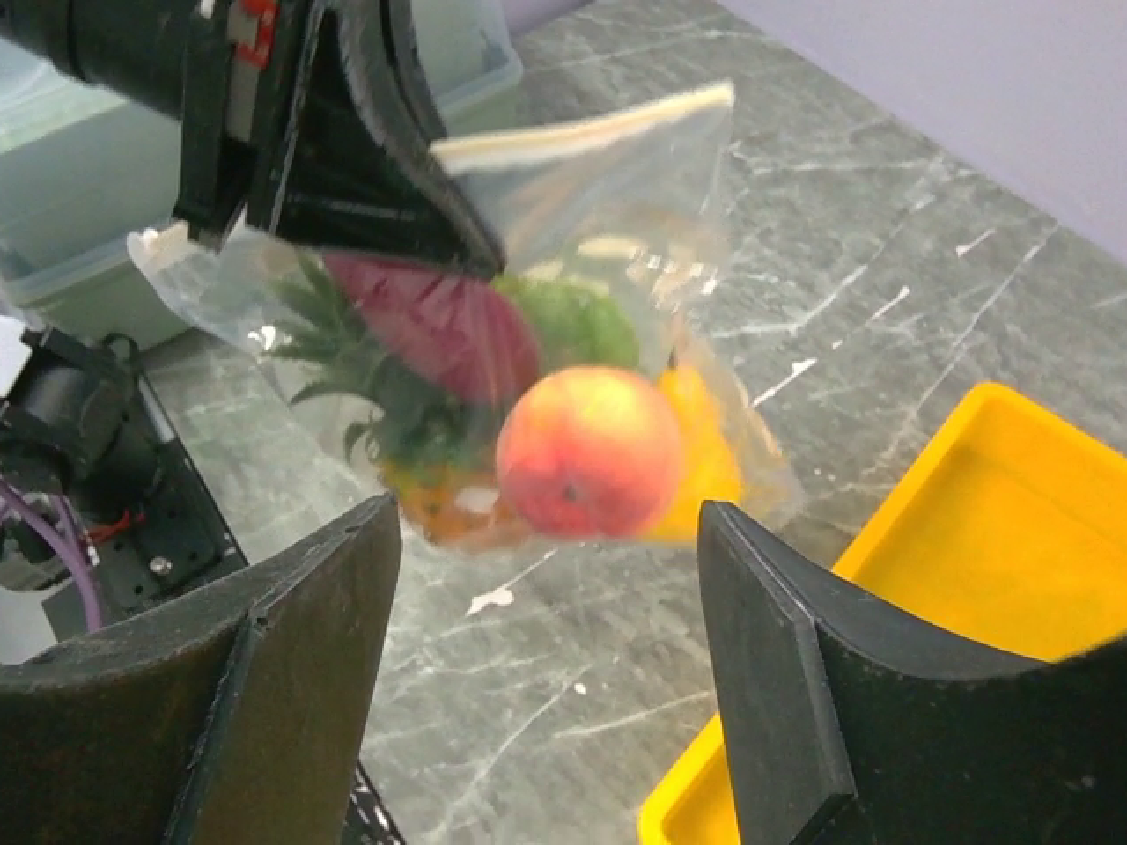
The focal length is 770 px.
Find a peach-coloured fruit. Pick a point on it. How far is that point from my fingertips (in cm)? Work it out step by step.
Where the fingertips would meet: at (549, 515), depth: about 14.9 cm
Peach-coloured fruit: at (589, 440), depth: about 28.6 cm
Ahead = object depth - fingertip depth = 28.6 - 14.9 = 13.7 cm
Right of the fingertips: about 0.9 cm
Down from the fingertips: about -1.0 cm
Total distance = sqrt(ahead^2 + right^2 + down^2) = sqrt(13.7^2 + 0.9^2 + (-1.0)^2) = 13.8 cm
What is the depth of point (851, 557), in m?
0.45
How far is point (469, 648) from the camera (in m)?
0.50
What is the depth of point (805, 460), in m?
0.56
